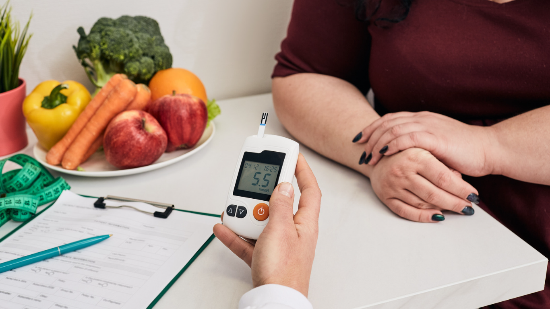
Q1. The red apple near x=133, y=139 width? Use a full sentence.
A1. The span of the red apple near x=133, y=139 from edge to edge is 0.084 m.

Q2. Please estimate the real-world length of the white plate, taking its longest visible dimension. Use a full sentence.
A2. At full length, the white plate measures close to 0.240 m.

Q3. How long is the orange fruit from one end to the other? Use a full sentence.
A3. Tip to tip, the orange fruit measures about 0.089 m.

Q4. Tell me the width of the yellow bell pepper in the real world. Use a full sentence.
A4. The breadth of the yellow bell pepper is about 0.095 m.

